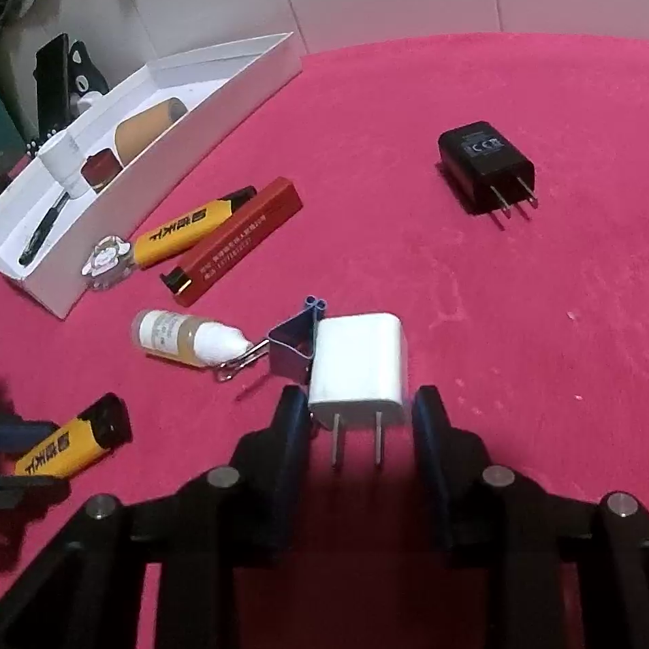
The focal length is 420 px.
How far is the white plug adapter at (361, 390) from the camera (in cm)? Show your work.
Actual size ~ 2.7 cm
Endpoints: (309, 390), (406, 390)
Size in pixels = 406 - 309 = 97 px
Distance = focal length * actual size / size in pixels = 420 * 2.7 / 97 = 11.7 cm
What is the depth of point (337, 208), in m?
0.205
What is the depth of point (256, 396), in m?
0.149
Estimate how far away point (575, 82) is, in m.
0.230
